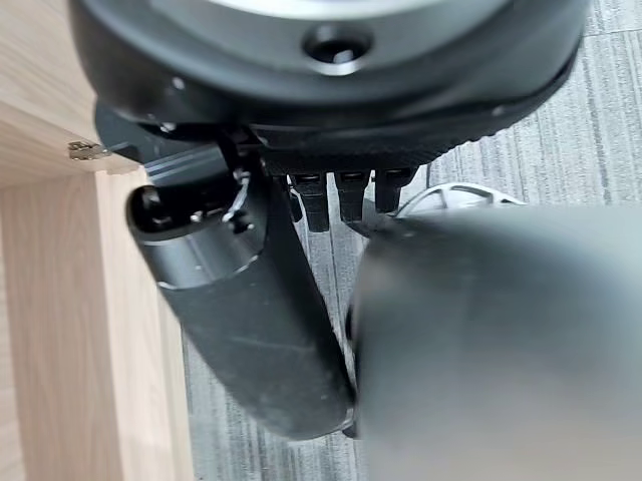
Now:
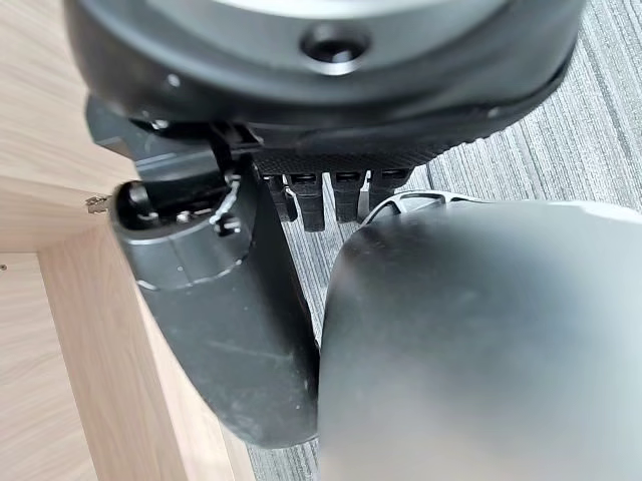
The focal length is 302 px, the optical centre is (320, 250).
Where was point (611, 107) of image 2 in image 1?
[604, 163]
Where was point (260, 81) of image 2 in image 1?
moved
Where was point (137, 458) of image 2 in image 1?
[70, 428]
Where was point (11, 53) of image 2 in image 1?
out of view
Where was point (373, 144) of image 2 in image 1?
on the gripper
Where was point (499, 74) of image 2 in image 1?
on the gripper
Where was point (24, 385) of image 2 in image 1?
out of view
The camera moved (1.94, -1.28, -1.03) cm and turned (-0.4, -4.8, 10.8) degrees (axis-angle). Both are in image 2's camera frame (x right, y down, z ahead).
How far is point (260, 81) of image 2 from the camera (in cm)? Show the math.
Match in image 1: it moved, so can't triangulate
Depth by eye ≈ 4.8 cm
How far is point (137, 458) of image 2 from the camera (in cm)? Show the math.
Match in image 1: (70, 428)
Lens distortion: small
With the camera's turn undone = (70, 428) rotated by (0.4, 4.8, -10.8) degrees = (145, 454)
Parallax in x = 145 - 137 = 8 px, too small to triangulate
Depth by eye ≈ 60.1 cm
